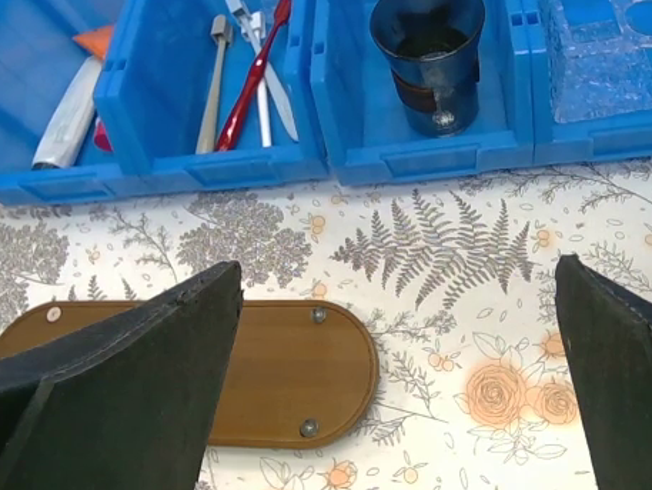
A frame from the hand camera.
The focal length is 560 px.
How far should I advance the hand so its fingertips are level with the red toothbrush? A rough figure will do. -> Roughly 12 inches.
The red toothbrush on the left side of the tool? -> Yes.
